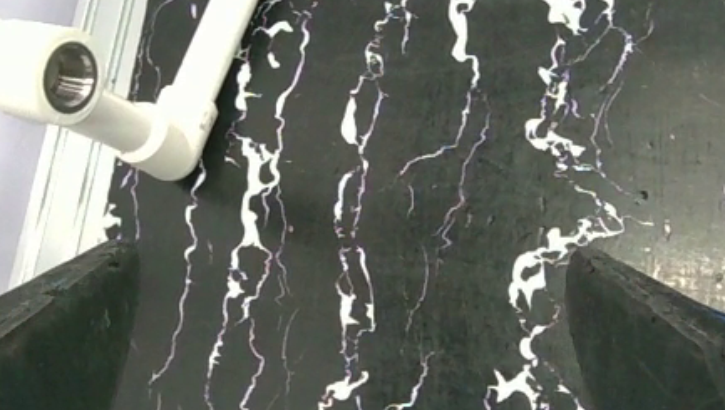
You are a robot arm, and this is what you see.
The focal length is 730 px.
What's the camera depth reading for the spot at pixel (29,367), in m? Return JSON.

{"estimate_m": 0.102}

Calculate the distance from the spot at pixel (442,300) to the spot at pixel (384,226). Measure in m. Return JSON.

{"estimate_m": 0.049}

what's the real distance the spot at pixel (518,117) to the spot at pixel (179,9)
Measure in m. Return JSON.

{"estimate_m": 0.225}

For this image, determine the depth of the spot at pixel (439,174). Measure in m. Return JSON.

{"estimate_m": 0.372}

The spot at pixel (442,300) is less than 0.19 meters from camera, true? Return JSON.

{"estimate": false}

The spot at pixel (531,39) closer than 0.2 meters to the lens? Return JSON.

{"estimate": false}

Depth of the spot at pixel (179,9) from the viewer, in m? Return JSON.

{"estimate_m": 0.450}

